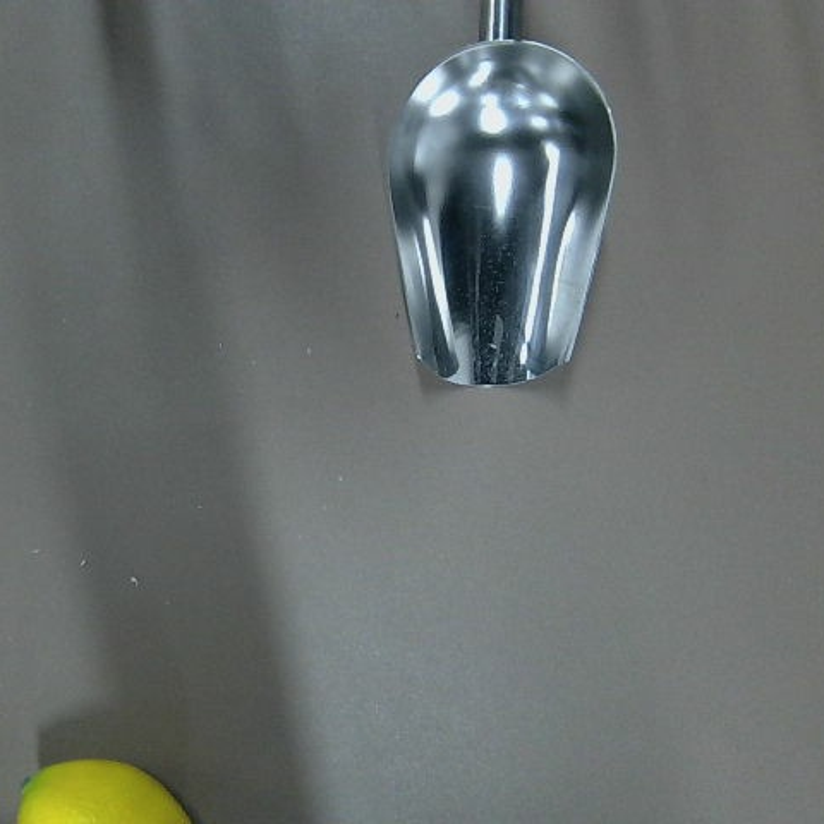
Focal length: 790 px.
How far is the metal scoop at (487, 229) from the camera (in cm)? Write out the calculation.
True size: about 14.6 cm
Endpoints: (456, 381), (526, 42)
Size in pixels = sqrt((526 - 456)^2 + (381 - 42)^2) = 346 px
Depth = focal length * true size / size in pixels = 790 * 14.6 / 346 = 33.3 cm
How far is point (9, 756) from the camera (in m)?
0.396
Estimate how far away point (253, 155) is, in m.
0.380
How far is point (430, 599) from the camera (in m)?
0.382
